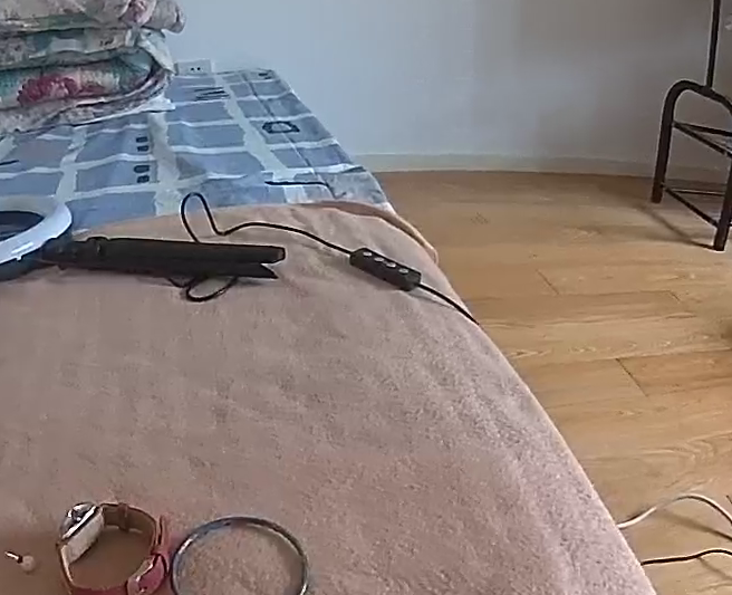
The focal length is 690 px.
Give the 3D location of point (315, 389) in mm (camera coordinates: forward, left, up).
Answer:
(463, 34, -62)

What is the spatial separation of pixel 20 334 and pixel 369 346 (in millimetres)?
283

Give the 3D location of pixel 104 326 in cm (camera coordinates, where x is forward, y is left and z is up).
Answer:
(52.8, 21.1, -2.1)

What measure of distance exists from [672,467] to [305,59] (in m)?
1.329

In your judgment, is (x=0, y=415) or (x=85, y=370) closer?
(x=0, y=415)

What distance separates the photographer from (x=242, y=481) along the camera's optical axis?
0.379 meters

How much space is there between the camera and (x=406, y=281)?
2.001ft

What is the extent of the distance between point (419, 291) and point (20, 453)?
14.28 inches

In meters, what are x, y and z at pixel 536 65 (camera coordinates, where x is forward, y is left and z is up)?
(1.912, -0.526, 0.682)

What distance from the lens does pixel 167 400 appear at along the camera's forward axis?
443 mm

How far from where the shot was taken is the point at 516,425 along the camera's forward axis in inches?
17.91

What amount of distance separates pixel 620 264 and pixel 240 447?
1.323 metres

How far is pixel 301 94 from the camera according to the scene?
1.790 metres

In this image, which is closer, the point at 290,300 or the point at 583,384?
the point at 290,300

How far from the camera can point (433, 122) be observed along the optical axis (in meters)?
1.925

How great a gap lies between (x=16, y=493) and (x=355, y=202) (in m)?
0.511

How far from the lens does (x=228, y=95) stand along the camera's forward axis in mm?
1404

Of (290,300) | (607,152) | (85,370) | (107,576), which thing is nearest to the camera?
(107,576)

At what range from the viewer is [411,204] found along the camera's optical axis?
173.9 cm

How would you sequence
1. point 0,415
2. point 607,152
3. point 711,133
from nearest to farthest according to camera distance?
point 0,415 → point 711,133 → point 607,152

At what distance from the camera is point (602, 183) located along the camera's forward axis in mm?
2037

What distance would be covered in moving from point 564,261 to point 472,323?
3.271 ft

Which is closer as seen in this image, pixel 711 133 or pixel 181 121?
pixel 181 121
